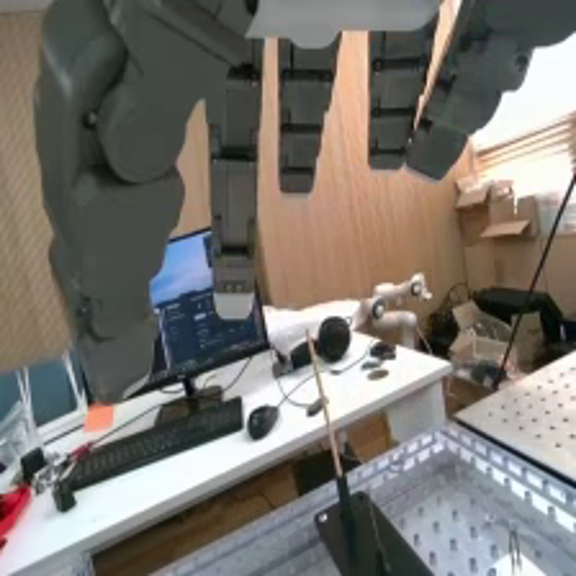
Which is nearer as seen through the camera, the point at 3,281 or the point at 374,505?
the point at 374,505

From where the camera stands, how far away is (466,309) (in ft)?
8.794

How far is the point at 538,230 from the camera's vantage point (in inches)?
105.66

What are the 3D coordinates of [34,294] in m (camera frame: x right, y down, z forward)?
(-1.793, 0.039, 2.436)

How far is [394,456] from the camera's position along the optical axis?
50.4cm

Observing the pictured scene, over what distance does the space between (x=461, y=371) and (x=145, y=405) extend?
6.077 ft

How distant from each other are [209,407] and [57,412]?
174.2 centimetres

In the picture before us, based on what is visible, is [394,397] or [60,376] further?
[60,376]

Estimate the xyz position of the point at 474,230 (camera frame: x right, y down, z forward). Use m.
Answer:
(1.692, -0.397, 3.248)

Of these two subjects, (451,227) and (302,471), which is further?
(451,227)

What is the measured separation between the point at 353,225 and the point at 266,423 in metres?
2.312

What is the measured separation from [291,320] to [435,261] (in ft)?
8.155

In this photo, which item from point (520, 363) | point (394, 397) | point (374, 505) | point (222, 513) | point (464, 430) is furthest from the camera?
point (520, 363)

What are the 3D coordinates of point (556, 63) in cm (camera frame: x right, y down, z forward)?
(204.5, -130.4, 270.1)

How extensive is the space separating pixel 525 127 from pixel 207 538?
3.328 m

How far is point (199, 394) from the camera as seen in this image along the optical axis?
44.69 inches

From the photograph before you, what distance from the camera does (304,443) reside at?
779 mm

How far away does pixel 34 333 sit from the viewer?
243.2 centimetres

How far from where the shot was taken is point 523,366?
2.167 meters

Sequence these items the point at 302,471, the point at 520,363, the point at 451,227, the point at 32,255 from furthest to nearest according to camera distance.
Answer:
the point at 451,227, the point at 32,255, the point at 520,363, the point at 302,471

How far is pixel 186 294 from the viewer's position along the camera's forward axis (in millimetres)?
1085

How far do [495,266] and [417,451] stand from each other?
3.056 meters

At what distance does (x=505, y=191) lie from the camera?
3.033 meters
